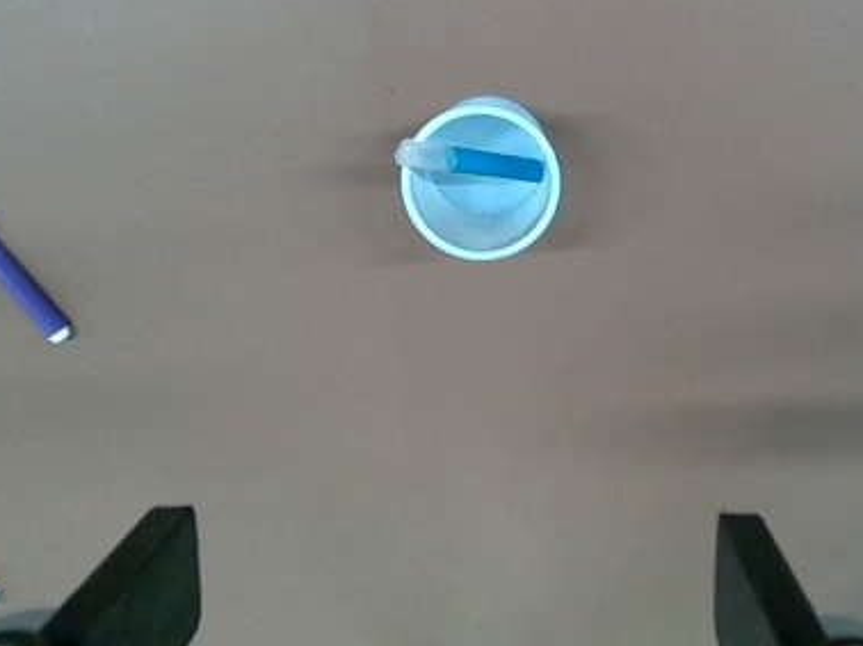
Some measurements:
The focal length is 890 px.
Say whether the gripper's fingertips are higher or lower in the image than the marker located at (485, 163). lower
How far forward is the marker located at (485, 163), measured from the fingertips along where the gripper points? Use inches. 15 in
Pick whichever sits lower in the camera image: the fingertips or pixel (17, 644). pixel (17, 644)
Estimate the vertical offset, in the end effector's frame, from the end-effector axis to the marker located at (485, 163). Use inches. up by 2 in
